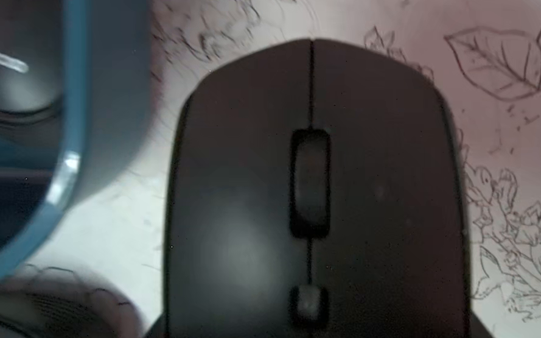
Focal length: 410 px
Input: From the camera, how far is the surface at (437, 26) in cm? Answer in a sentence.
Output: That's 15 cm.
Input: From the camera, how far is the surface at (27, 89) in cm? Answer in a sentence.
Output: That's 15 cm.
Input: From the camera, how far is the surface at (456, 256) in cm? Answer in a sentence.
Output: That's 7 cm.
